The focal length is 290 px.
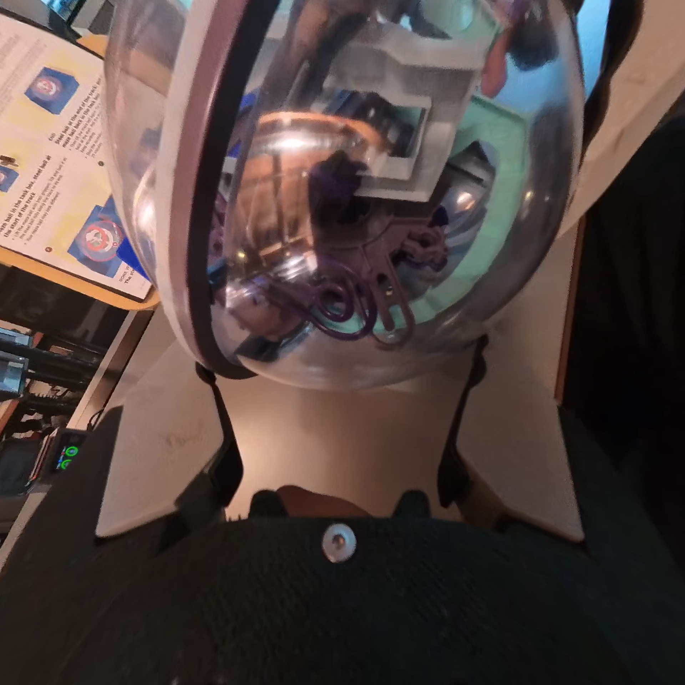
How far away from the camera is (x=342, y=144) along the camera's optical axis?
0.061 meters

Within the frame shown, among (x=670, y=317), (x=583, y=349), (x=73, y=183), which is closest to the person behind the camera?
(x=670, y=317)

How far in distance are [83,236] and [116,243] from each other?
0.117 feet

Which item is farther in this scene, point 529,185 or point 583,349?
point 583,349

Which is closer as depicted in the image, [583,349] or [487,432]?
[487,432]

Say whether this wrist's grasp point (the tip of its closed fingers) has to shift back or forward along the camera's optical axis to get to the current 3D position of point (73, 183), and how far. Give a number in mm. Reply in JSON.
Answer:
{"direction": "forward", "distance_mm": 212}

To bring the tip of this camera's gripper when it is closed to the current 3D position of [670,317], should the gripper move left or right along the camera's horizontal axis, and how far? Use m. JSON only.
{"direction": "right", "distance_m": 0.259}

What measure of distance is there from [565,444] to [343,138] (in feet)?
0.291

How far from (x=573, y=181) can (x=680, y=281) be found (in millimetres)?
249

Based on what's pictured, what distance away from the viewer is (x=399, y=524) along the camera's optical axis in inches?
2.05

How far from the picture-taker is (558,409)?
0.265 feet

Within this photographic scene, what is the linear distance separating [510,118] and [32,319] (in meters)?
2.429

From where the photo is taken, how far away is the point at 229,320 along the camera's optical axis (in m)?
0.074

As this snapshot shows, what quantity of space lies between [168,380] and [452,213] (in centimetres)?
9.5

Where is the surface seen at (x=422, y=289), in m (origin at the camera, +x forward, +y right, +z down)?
(0.081, 0.023, -0.015)

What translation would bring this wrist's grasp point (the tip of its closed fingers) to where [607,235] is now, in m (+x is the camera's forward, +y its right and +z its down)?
(0.122, 0.253, -0.087)

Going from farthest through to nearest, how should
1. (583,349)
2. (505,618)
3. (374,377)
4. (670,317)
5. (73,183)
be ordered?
1. (73,183)
2. (583,349)
3. (670,317)
4. (374,377)
5. (505,618)

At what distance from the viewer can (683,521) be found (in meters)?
0.184

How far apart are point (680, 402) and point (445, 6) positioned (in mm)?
291

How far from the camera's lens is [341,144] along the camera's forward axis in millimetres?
61

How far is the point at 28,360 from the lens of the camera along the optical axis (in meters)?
0.610

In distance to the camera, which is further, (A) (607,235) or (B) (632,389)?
(A) (607,235)

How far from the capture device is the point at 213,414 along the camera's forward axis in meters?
0.079

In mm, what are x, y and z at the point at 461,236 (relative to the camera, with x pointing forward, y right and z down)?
(76, 31, -28)

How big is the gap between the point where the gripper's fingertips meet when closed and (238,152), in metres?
0.100

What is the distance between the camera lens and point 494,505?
0.060 meters

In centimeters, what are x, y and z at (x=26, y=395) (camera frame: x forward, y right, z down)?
(196.8, -216.6, 36.0)
